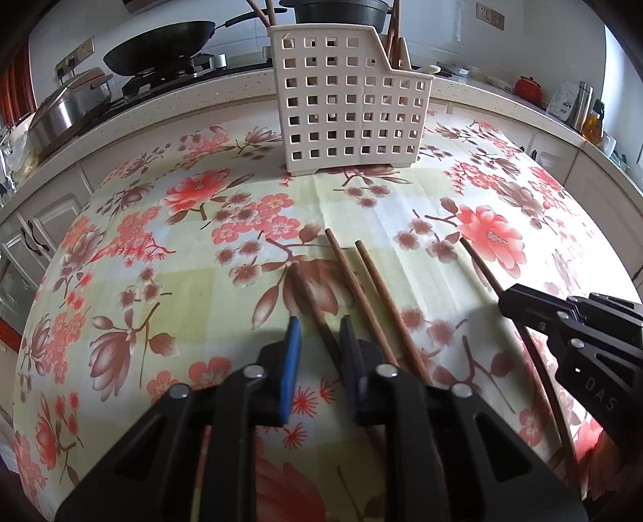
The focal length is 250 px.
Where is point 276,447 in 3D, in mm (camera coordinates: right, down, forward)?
(-21, 86, 93)

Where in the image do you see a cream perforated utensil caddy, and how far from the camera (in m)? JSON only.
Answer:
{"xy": [345, 105], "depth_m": 0.183}

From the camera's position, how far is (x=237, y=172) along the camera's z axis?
24.9 cm

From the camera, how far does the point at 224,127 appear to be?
32.2 centimetres

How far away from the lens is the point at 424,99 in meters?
0.183

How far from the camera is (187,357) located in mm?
121

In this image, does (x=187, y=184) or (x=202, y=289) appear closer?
(x=202, y=289)

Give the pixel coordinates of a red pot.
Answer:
(529, 86)

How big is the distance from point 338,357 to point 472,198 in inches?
8.21

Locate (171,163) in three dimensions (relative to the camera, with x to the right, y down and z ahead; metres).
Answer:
(-0.213, -0.144, 0.287)

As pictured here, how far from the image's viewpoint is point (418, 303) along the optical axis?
0.463 ft

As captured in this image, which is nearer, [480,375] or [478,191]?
[480,375]

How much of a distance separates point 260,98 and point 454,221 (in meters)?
0.312

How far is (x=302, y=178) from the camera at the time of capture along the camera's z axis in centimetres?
23.2

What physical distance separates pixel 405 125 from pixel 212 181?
0.209 metres

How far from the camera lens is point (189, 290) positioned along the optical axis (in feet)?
0.497

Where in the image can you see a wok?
[161, 46]

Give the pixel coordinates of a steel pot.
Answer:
(68,109)

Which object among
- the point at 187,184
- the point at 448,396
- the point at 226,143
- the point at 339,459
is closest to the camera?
the point at 448,396

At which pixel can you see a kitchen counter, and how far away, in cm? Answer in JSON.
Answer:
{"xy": [240, 82], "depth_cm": 27.0}

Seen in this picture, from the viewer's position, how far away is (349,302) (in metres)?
0.144

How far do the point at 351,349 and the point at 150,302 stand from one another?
14.2 centimetres
